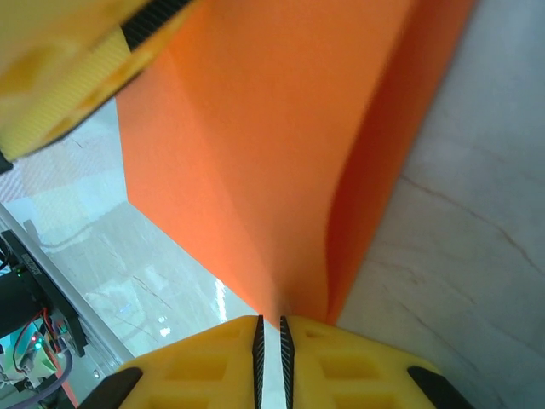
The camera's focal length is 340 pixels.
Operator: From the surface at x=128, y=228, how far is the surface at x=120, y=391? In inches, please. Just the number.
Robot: 4.0
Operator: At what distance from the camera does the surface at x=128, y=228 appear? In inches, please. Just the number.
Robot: 5.8
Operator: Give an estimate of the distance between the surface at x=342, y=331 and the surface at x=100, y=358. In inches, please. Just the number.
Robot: 13.1
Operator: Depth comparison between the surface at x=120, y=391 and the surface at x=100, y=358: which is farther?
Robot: surface at x=100, y=358
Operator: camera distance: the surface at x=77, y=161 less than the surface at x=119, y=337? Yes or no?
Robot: Yes
